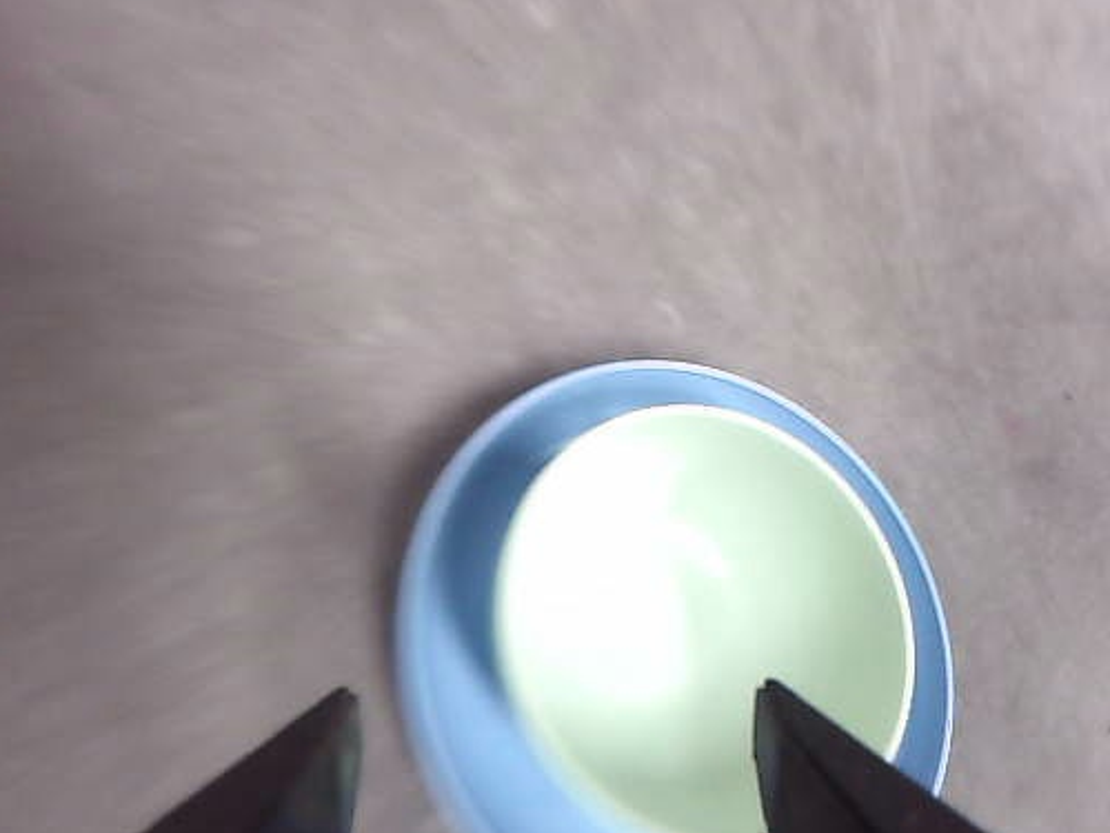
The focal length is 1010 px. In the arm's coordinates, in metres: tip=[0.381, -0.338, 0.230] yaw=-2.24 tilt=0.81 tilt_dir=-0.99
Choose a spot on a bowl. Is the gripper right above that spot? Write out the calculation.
Bowl: at (704, 620)
Spot straight below the gripper: (349, 828)
Offset right in the picture ≈ 0.120 m
Offset up in the picture ≈ 0.072 m
Picture right, in the arm's axes = (cos(yaw), sin(yaw)) = (cos(-2.24), sin(-2.24)) = (-0.620, -0.784)
Picture up, in the arm's axes = (-sin(yaw), cos(yaw)) = (0.784, -0.620)
Move = offset right · picture right + offset up · picture up = 0.120 · (-0.620, -0.784) + 0.072 · (0.784, -0.620) = (-0.018, -0.139) m
Goal = tip + move = (0.381, -0.338) + (-0.018, -0.139) = (0.363, -0.477) m
Length of the move = √((-0.018)² + (-0.139)²) = 0.140 m
Lined up (within 0.02 m)? 0.140 ≥ 0.02, so no
